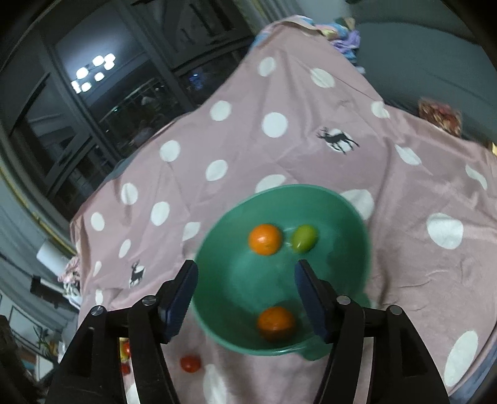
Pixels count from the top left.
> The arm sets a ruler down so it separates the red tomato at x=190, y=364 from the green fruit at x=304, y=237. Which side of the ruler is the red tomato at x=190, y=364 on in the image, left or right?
left
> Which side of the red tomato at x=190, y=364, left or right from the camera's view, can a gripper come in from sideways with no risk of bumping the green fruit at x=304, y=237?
left
